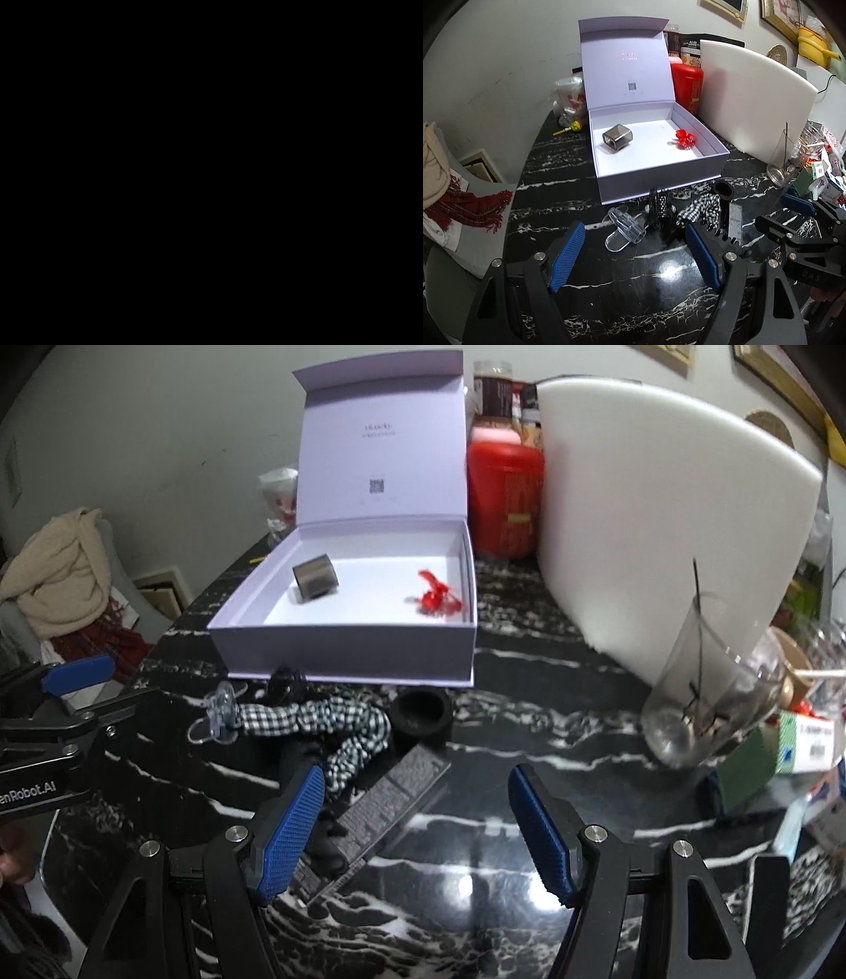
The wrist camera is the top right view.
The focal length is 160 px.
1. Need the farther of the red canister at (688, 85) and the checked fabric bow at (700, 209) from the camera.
The red canister lies farther out.
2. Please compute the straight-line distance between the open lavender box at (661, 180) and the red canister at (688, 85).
The distance is about 28.7 centimetres.
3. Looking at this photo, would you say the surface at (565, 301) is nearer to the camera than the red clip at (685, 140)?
Yes.
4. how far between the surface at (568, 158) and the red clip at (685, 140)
About 24.8 centimetres.
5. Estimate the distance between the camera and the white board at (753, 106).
It's about 26.6 centimetres away.
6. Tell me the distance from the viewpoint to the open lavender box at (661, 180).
I'd estimate 24.4 centimetres.
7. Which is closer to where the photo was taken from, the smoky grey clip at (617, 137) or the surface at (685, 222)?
The surface at (685, 222) is in front.
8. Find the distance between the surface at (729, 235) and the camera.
It's 18.5 centimetres away.
